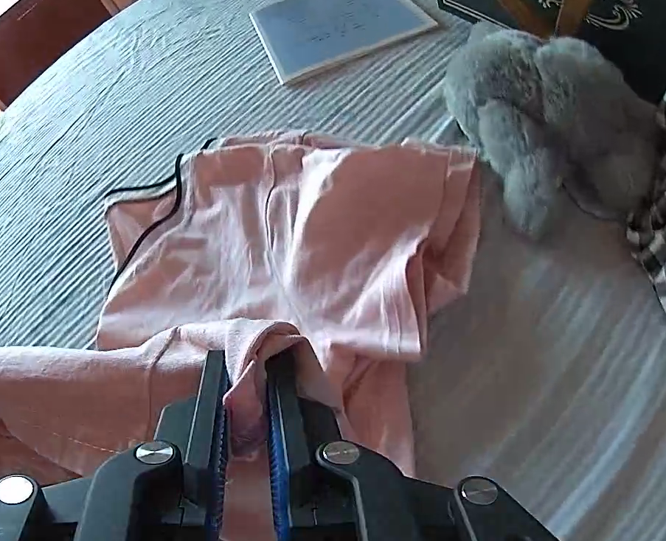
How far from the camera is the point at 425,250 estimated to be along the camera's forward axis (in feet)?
0.845

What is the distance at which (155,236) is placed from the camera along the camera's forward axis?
0.322 m

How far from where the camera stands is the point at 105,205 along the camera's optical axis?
0.368 metres

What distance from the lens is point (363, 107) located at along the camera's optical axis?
0.357m

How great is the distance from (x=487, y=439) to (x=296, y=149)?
0.753 ft

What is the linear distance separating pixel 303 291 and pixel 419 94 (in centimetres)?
19.8

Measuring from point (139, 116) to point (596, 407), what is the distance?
0.495 metres

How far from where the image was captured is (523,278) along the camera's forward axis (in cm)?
25.0

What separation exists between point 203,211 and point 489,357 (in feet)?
0.725

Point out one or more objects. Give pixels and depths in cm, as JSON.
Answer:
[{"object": "pale flat book", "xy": [344, 27], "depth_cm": 42.4}]

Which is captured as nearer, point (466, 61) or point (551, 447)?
point (551, 447)

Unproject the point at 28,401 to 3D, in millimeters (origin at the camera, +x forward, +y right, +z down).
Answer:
(151, -121, 57)

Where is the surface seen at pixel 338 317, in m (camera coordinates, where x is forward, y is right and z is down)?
(0.246, 0.003, 0.025)

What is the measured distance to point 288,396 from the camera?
0.328 feet

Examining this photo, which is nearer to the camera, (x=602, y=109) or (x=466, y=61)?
(x=602, y=109)

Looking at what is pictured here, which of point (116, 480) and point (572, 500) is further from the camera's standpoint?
point (572, 500)

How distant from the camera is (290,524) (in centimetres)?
6.9

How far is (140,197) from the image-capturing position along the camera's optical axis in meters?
0.355
